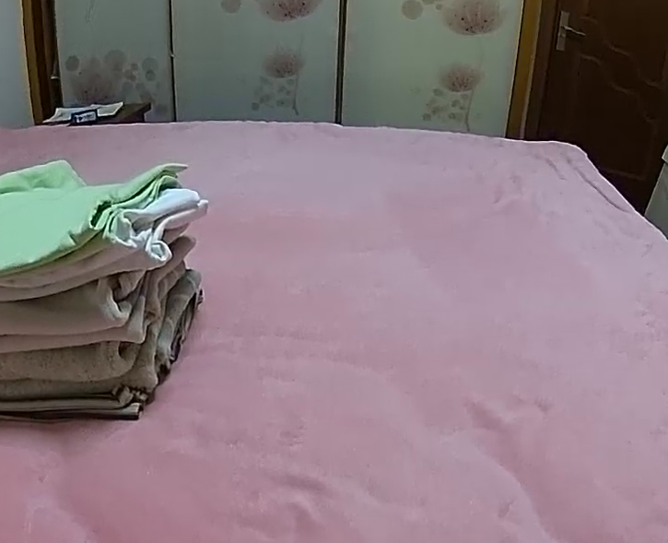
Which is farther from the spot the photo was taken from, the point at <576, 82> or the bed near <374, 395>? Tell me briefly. The point at <576, 82> is the farther one.
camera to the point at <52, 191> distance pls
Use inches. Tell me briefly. About 24.4 in.
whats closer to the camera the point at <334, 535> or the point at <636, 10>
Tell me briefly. The point at <334, 535>, it seems.
